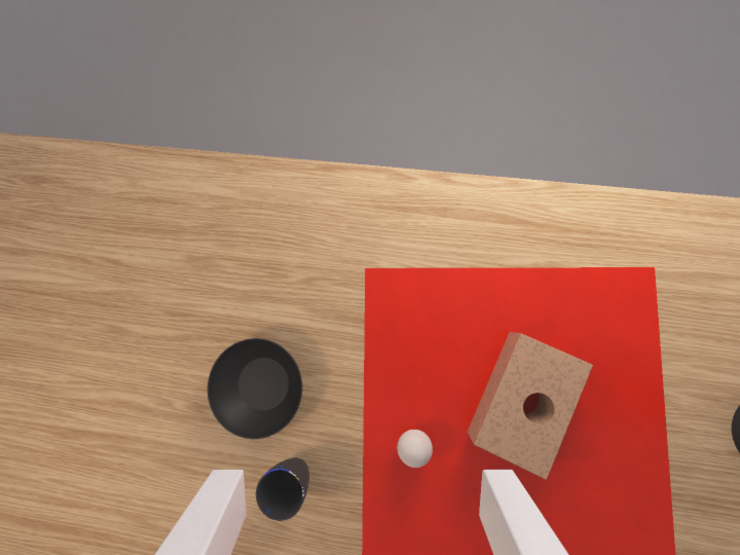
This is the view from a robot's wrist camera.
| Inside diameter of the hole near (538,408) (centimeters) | 3.2 |
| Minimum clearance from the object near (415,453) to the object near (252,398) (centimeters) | 12.1 |
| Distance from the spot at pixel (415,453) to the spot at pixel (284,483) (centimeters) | 16.9 |
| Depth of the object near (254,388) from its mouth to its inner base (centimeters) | 2.9 |
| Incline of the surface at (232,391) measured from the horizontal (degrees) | 43 |
